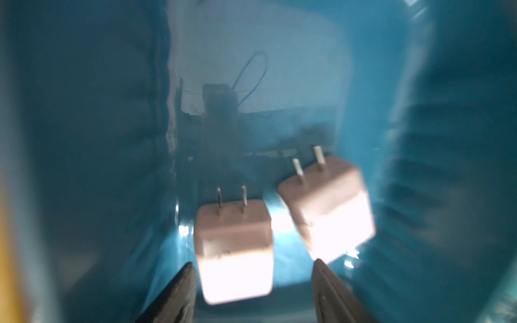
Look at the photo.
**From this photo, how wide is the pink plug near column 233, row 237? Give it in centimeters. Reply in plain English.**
The pink plug near column 233, row 237 is roughly 3.9 cm across.

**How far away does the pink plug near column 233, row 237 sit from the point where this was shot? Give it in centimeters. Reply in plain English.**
The depth of the pink plug near column 233, row 237 is 9.2 cm.

